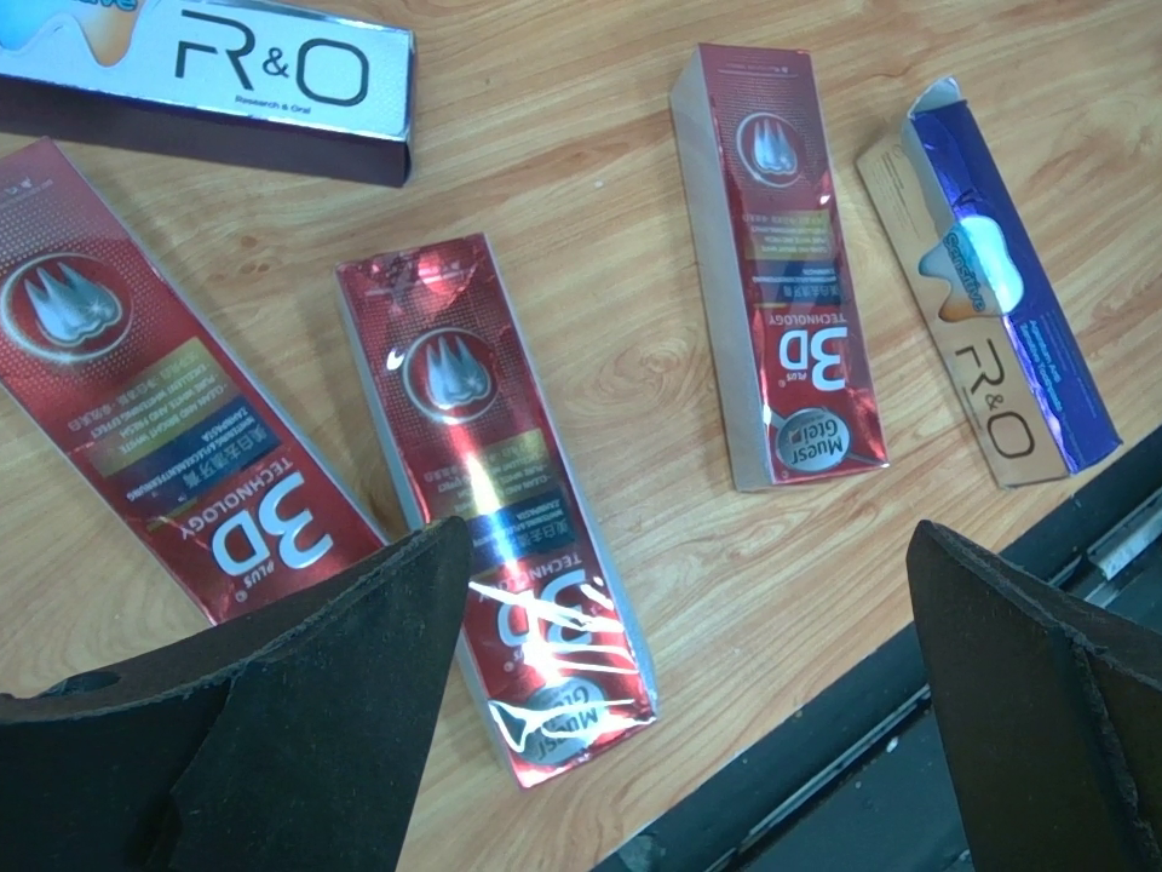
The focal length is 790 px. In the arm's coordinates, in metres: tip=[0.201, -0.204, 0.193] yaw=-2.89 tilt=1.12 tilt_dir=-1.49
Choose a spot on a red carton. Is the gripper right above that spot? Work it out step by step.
Red carton: at (33, 270)
Where the gripper would land: (552, 576)
Error right in the image ≈ -0.167 m
Error up in the image ≈ 0.088 m
Image right, in the arm's axes = (cos(yaw), sin(yaw)) = (cos(-2.89), sin(-2.89)) = (-0.969, -0.249)
Image up, in the arm's axes = (-sin(yaw), cos(yaw)) = (0.249, -0.969)
Move = error right × image right + error up × image up = -0.167 × (-0.969, -0.249) + 0.088 × (0.249, -0.969) = (0.184, -0.044) m
Target = tip + move = (0.201, -0.204) + (0.184, -0.044) = (0.385, -0.248) m
Length of the move = √(0.184² + (-0.044)²) = 0.189 m
Lined up (within 0.02 m)? 0.189 ≥ 0.02, so no
